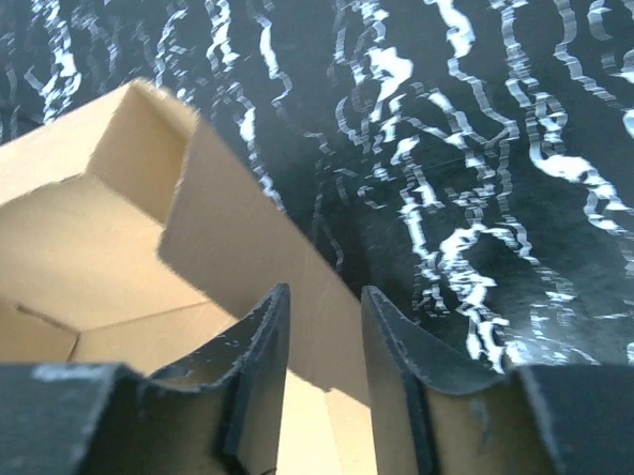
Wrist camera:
Is the point at x=46, y=75 nearer the camera than the point at x=200, y=325 is?

no

camera to the point at x=434, y=46 distance pls
[centimeters]

about 29.9 centimeters

Let me know the depth of the point at x=590, y=179. [centimeters]

about 25.0 centimeters

Where along the depth axis is the point at x=251, y=330, counting from the camera? [centimeters]

about 10.1 centimeters

Let me know the depth of the point at x=197, y=379. [centimeters]

about 7.1 centimeters

How far is the point at x=590, y=179 to the point at x=200, y=325? [centimeters]

about 29.8 centimeters

Depth of the point at x=252, y=161 from the viewer? [centimeters]

about 34.9 centimeters

Quick check: how far is the point at x=252, y=161 from the point at x=434, y=46? [centimeters]

about 16.4 centimeters

